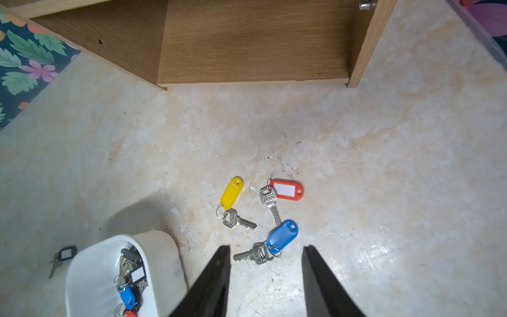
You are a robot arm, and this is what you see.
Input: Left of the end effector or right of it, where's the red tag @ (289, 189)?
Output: Right.
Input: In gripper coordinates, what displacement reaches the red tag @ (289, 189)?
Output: 4.0 centimeters right, 5.8 centimeters down, 13.4 centimeters forward.
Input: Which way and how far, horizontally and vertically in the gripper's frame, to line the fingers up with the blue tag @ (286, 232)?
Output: 3.5 centimeters right, 10.3 centimeters down.
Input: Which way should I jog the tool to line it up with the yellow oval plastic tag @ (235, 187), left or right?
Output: Left.
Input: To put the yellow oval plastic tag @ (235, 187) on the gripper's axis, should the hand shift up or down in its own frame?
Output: Down.
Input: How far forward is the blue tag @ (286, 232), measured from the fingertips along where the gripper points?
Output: About 10.6 centimeters.
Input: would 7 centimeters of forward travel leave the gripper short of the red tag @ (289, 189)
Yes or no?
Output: Yes.
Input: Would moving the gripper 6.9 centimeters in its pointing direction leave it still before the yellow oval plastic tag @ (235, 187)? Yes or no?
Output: Yes.
